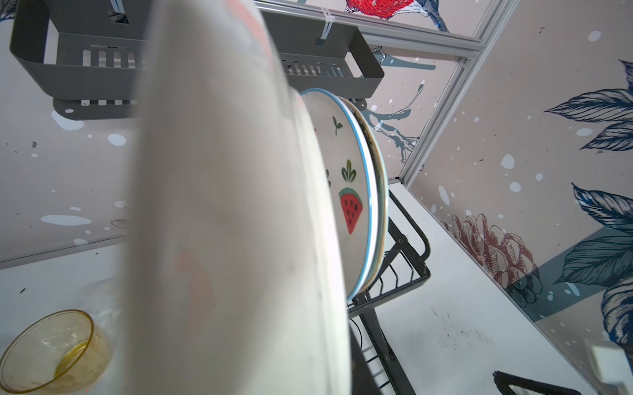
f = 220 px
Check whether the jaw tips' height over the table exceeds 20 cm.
yep
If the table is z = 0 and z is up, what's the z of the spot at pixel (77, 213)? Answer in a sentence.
Its height is 5.9 cm.
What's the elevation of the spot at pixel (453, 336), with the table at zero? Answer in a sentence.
Its height is 0.0 cm.
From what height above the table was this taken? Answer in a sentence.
It's 45.9 cm up.
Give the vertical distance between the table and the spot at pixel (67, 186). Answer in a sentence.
It's 12.1 cm up.
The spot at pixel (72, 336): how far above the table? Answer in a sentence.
It's 2.8 cm up.
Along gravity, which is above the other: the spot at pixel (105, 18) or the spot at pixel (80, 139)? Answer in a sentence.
It's the spot at pixel (105, 18).
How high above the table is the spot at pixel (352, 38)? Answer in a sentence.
It's 39.7 cm up.
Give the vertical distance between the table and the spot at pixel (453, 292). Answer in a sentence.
It's 0.0 cm up.
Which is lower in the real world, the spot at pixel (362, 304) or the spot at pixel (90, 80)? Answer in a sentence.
It's the spot at pixel (362, 304).
